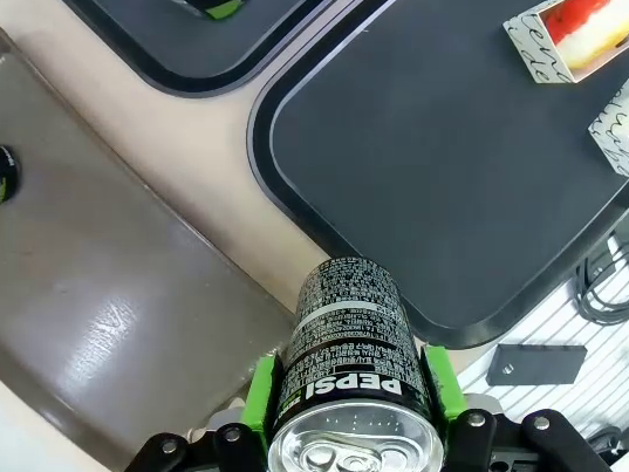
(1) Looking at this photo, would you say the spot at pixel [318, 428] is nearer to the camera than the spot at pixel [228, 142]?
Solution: Yes
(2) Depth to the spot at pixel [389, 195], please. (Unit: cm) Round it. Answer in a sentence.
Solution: The camera sees the spot at pixel [389, 195] at a depth of 30 cm.
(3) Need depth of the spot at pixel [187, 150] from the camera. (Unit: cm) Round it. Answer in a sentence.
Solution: In this image, the depth of the spot at pixel [187, 150] is roughly 29 cm.
